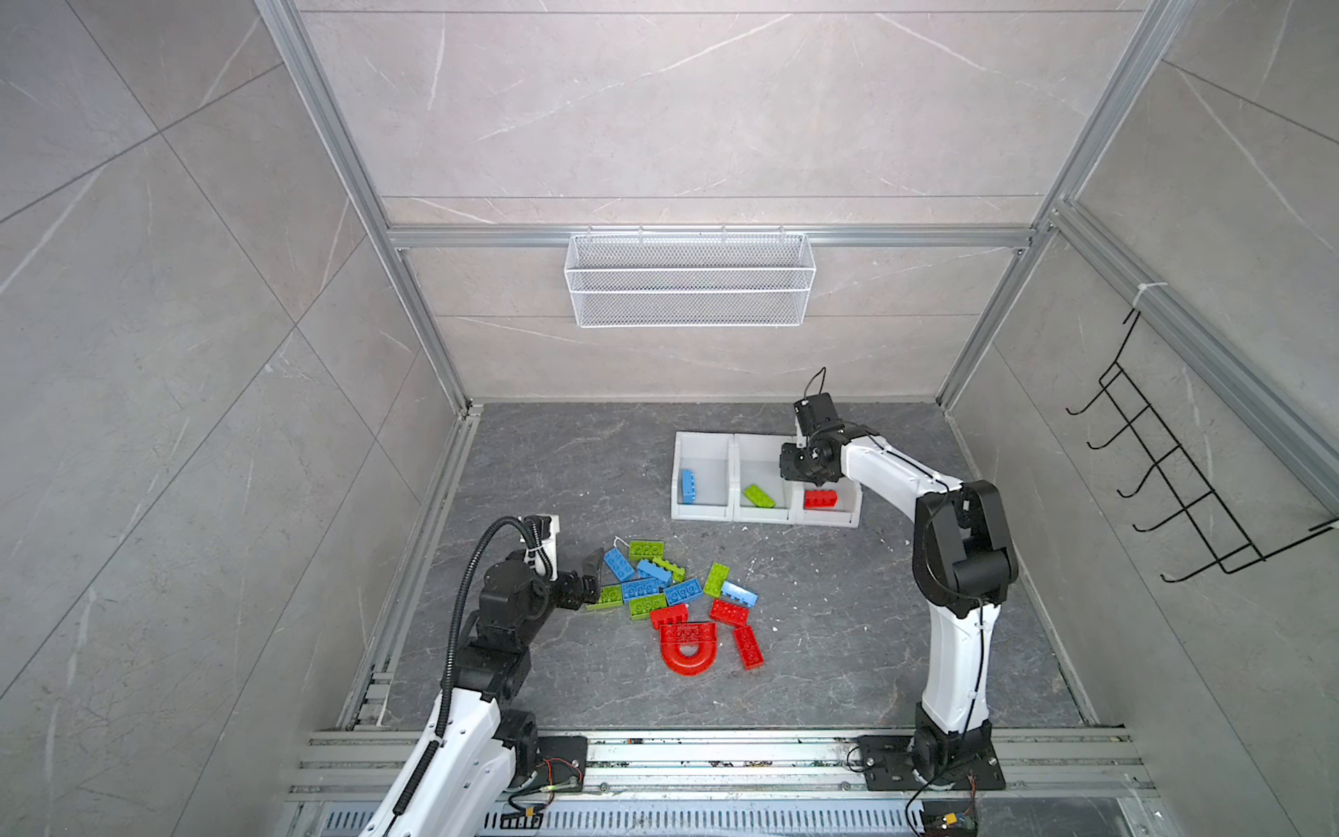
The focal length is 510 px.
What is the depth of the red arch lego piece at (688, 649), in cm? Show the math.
Edge pixels: (661, 649), (715, 649)
Actual size ≈ 9.1 cm
Size in pixels = 715 - 661 = 54 px
Depth = focal length * actual size / size in pixels = 510 * 9.1 / 54 = 85.9 cm
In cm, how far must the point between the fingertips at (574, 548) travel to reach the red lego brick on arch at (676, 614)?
21.3
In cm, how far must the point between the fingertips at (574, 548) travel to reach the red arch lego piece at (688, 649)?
26.1
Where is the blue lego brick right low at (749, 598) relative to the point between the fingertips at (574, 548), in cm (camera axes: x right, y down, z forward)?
29.3, 10.0, 6.1
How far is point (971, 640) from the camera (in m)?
0.59
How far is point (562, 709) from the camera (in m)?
0.80
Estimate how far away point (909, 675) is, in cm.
84.1
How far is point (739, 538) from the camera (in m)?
1.00
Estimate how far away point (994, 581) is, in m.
0.56
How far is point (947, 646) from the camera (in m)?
0.61
